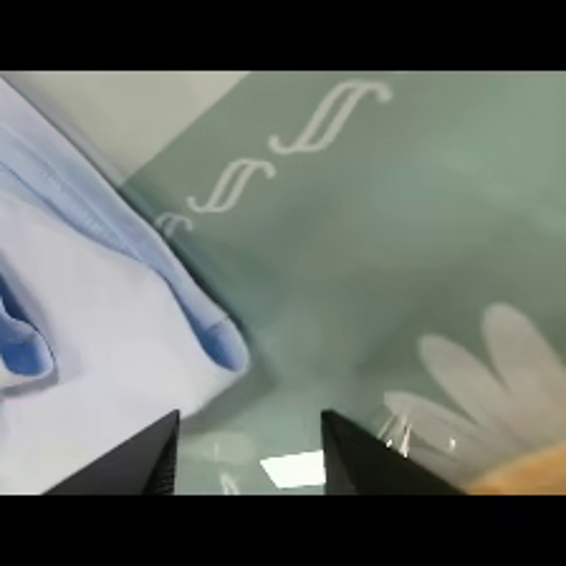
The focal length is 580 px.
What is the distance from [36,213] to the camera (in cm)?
20.7

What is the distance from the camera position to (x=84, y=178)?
0.18 meters

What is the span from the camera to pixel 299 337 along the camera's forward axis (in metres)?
0.17

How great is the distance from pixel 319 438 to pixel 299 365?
29 mm

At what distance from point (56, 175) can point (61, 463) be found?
169 millimetres

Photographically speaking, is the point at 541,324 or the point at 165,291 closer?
the point at 541,324

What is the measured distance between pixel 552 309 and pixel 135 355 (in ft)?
0.47

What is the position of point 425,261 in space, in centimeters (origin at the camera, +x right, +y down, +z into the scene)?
(4.2, -1.2, 13.4)

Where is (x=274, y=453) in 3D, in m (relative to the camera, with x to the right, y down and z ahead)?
(0.010, 0.049, 0.205)

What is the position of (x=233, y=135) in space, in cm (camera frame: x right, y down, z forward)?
(-0.3, -4.6, 14.8)

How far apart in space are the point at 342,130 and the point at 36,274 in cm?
14.4

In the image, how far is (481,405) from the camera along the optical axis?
0.14 m

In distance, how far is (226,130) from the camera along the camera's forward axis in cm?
14.9

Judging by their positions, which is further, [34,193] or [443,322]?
[34,193]

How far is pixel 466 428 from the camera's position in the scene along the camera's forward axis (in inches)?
5.95

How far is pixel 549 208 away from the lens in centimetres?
11.3

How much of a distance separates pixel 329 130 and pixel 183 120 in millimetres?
46

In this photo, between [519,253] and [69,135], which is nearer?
[519,253]

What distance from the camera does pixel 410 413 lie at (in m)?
0.16

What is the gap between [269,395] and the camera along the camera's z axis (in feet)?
0.63

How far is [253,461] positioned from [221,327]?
0.06 metres
